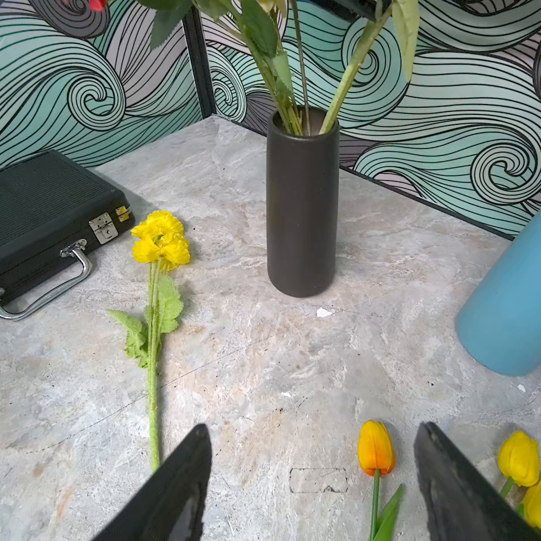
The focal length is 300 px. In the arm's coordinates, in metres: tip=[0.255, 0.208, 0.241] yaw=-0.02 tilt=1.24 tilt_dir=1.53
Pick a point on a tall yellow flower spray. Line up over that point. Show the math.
Tall yellow flower spray: at (160, 249)
Where the gripper would land: (291, 535)
Gap right in the picture ≈ -0.198 m
Gap up in the picture ≈ 0.286 m
Picture right, in the arm's axes = (cos(yaw), sin(yaw)) = (cos(-0.02), sin(-0.02)) = (1.000, -0.020)
Picture up, in the arm's axes = (-sin(yaw), cos(yaw)) = (0.020, 1.000)
Move = gap right × picture right + gap up × picture up = -0.198 × (1.000, -0.020) + 0.286 × (0.020, 1.000) = (-0.192, 0.290) m
Target = tip + move = (0.255, 0.208) + (-0.192, 0.290) = (0.063, 0.498) m
Length of the move = √((-0.192)² + 0.290²) = 0.348 m
Already lined up (within 0.02 m)? 0.348 ≥ 0.02, so no
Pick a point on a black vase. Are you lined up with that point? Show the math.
Black vase: at (301, 158)
Where the gripper would land: (291, 535)
Gap right in the picture ≈ -0.005 m (measured parallel to the ground, though from here the point appears right of the landing spot)
Gap up in the picture ≈ 0.249 m
Picture right, in the arm's axes = (cos(yaw), sin(yaw)) = (cos(-0.02), sin(-0.02)) = (1.000, -0.020)
Picture up, in the arm's axes = (-sin(yaw), cos(yaw)) = (0.020, 1.000)
Move = gap right × picture right + gap up × picture up = -0.005 × (1.000, -0.020) + 0.249 × (0.020, 1.000) = (0.000, 0.249) m
Target = tip + move = (0.255, 0.208) + (0.000, 0.249) = (0.255, 0.457) m
Length of the move = √(0.000² + 0.249²) = 0.249 m
Lined up (within 0.02 m)? 0.249 ≥ 0.02, so no
